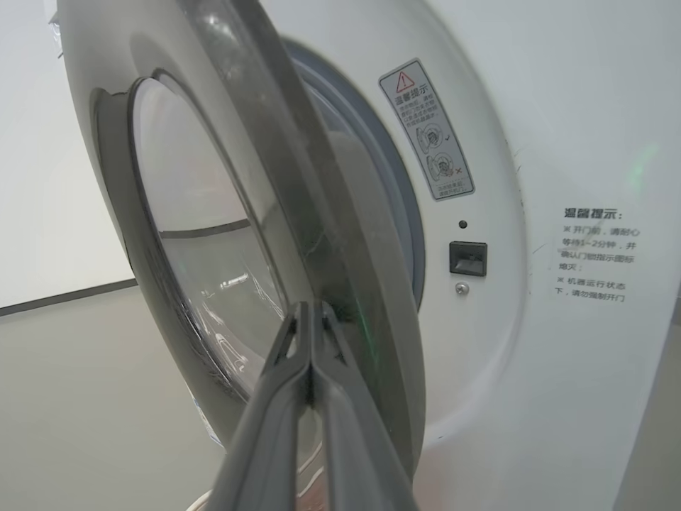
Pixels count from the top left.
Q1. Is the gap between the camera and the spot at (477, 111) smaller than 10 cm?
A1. No.

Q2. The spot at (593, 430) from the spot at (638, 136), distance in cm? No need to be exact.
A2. I'd say 15 cm.

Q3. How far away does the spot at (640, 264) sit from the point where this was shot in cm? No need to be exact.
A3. 16 cm.

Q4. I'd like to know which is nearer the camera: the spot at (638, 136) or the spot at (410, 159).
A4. The closer one is the spot at (638, 136).

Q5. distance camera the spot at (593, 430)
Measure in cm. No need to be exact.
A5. The spot at (593, 430) sits about 20 cm away.

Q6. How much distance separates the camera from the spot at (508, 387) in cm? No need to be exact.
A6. It's roughly 23 cm from the lens.

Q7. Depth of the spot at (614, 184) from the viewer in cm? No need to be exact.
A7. Close to 16 cm.

